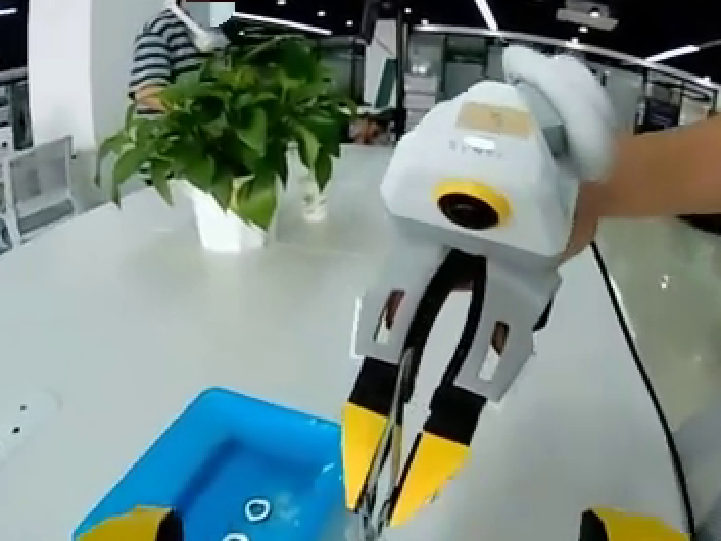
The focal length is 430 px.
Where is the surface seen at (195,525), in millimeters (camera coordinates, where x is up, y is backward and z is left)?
(-171, -242, 116)

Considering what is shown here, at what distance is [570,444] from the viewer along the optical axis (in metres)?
0.32

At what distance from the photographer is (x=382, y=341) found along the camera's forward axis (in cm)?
18.6

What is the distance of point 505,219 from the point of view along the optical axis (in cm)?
14.5

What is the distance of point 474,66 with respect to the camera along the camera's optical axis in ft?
17.64

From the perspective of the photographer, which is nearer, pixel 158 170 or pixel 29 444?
pixel 29 444

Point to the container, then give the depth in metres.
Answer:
[174,480], 0.260 metres

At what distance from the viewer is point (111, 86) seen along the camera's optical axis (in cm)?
252.8

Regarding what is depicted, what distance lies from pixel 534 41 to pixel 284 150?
226.14 inches

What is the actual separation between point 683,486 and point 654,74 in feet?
20.51

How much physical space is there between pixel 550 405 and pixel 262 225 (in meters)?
0.44

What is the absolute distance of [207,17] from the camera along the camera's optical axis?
1313 mm

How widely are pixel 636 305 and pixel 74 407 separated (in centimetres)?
271.0

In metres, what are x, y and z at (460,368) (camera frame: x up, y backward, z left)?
(-0.040, -0.173, -0.042)

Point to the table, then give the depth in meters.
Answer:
(23,323), 0.473 meters

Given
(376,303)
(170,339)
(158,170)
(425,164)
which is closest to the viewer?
(425,164)

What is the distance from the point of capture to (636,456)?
0.972ft

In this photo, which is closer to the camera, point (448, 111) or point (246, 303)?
point (448, 111)

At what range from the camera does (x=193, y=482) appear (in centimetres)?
27.3
